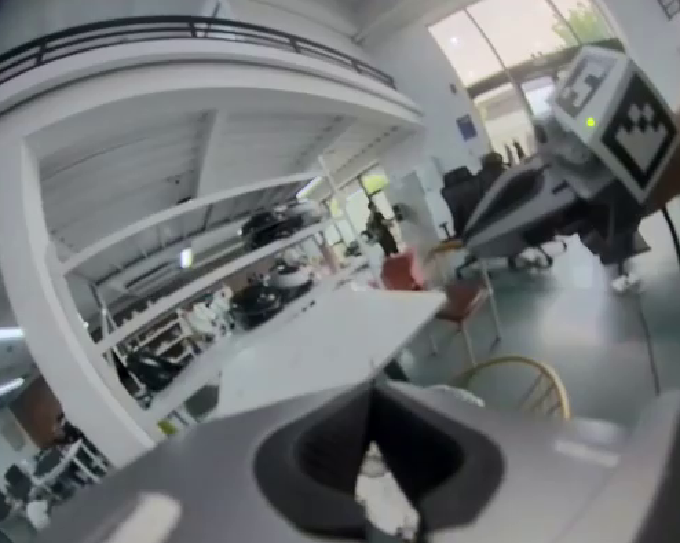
(1) What's the extra depth of the point at [483, 131] beyond the point at [463, 211]?
Solution: Close to 0.70 m.
(2) What is the distance between the camera and the point at [311, 223]?
Solution: The point at [311, 223] sits about 1.58 m away.
(3) Can you tell if the point at [201, 202] is more than 2 m away from the camera?
Solution: no
(4) Say which is more distant from the camera: the point at [302, 287] or the point at [252, 234].
Solution: I think the point at [302, 287].
